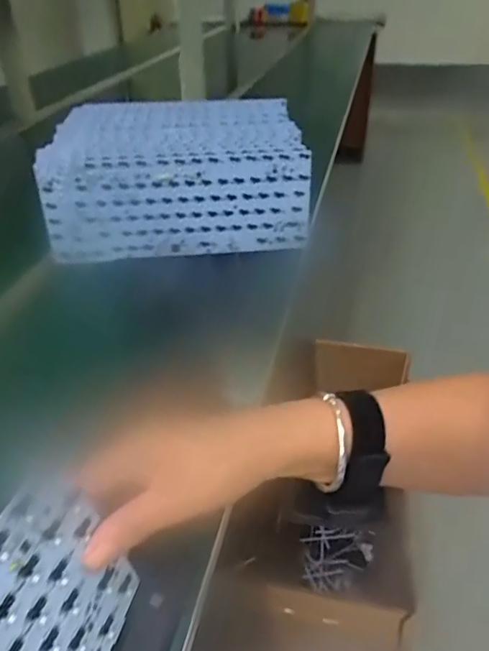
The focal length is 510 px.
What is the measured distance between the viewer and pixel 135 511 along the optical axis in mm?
290

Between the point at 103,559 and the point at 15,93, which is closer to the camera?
the point at 103,559

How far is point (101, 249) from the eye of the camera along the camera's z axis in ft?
2.08

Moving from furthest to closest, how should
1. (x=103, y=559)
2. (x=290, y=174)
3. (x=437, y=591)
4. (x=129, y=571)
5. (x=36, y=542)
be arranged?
(x=290, y=174)
(x=437, y=591)
(x=129, y=571)
(x=103, y=559)
(x=36, y=542)

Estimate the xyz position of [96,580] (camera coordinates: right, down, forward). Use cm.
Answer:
(-8.1, 13.9, 28.2)

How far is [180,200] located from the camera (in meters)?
0.61

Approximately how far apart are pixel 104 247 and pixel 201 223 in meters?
0.12

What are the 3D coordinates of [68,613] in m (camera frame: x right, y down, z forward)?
(-0.089, 0.146, 0.260)

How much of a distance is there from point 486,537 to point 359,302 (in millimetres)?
556

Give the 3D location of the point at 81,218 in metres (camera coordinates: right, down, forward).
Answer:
(-0.193, -0.127, 0.610)

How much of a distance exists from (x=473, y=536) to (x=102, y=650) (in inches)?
14.58

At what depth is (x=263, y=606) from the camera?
518 mm

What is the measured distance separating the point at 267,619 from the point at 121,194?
0.48m

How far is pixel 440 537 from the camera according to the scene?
0.51m

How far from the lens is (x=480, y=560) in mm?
498

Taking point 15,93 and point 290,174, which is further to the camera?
point 15,93

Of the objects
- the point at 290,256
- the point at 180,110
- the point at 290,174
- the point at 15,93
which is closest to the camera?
the point at 290,174

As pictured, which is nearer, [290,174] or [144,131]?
[290,174]

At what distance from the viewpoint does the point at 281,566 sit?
0.53 m

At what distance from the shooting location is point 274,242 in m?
0.64

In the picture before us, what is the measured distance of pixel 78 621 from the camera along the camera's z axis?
266 mm

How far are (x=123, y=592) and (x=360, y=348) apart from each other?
0.57m

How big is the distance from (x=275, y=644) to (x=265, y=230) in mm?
451
